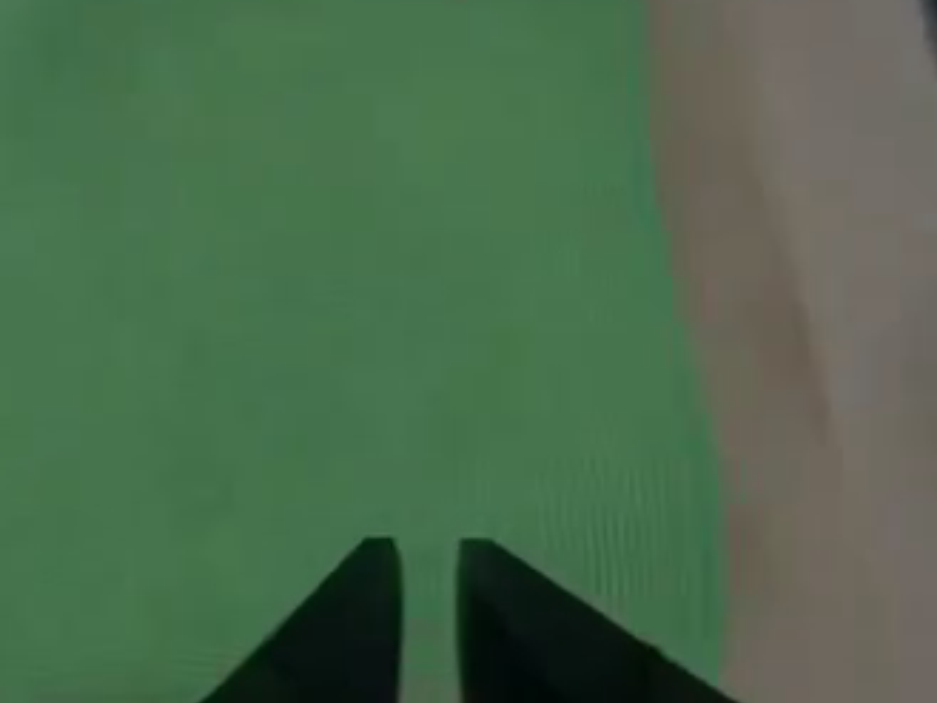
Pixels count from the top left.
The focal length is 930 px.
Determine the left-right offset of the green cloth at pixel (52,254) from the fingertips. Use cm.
Left: 7.6 centimeters
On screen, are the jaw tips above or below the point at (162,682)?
Above
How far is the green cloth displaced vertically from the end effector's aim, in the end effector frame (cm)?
Up: 2.4 centimeters
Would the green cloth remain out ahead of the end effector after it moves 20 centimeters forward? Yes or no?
No
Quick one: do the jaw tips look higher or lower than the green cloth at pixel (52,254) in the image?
Lower
